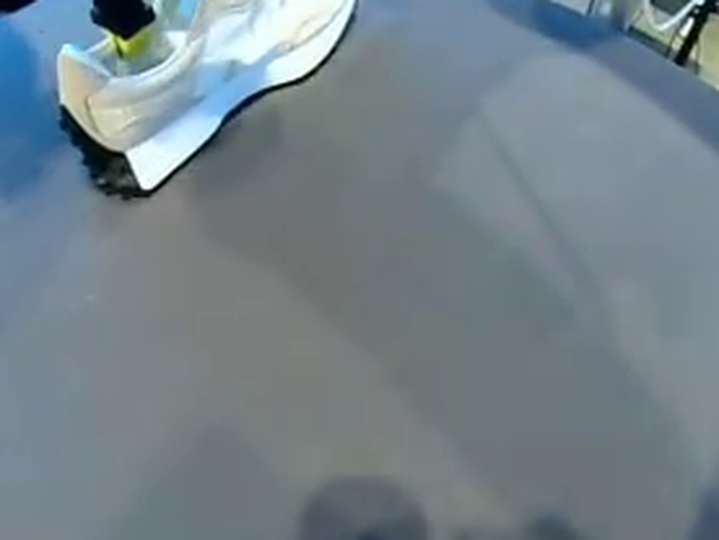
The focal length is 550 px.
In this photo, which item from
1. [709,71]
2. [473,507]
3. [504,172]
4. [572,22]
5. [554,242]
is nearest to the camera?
[473,507]

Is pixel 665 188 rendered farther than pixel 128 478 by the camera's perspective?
Yes

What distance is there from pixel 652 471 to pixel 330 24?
1.353 feet

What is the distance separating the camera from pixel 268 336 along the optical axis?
32.9 cm

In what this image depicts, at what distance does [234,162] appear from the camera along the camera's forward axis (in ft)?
1.309

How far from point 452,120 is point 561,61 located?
0.135 m

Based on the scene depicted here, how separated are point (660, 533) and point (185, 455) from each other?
11.14 inches

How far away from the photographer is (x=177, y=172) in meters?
0.400

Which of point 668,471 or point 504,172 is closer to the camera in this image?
point 668,471

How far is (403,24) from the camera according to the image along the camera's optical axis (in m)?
0.473

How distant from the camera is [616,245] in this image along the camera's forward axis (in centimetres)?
34.8

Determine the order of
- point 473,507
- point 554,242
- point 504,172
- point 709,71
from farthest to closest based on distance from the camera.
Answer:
point 709,71 → point 504,172 → point 554,242 → point 473,507

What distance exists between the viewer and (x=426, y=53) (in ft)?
1.477

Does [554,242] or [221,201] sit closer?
[554,242]

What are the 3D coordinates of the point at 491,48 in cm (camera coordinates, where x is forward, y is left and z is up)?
(45.3, -11.2, 20.2)

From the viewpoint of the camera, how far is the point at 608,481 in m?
0.273

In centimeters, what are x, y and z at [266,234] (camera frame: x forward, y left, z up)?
(36.5, 6.2, 2.4)

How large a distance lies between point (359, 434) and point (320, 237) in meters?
0.133

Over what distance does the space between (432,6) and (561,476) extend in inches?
16.96

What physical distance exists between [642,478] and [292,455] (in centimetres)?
20.5

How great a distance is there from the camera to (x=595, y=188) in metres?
0.372

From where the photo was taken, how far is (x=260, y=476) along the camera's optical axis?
11.31 inches

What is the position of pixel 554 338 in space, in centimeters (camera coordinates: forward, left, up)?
(31.8, -11.8, -4.0)
